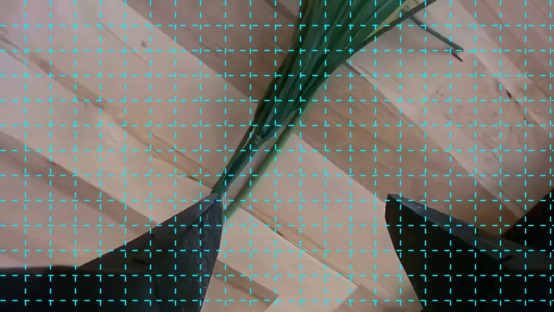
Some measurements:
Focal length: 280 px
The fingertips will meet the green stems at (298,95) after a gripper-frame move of 0 inches left, 1 inch up and 2 inches forward.
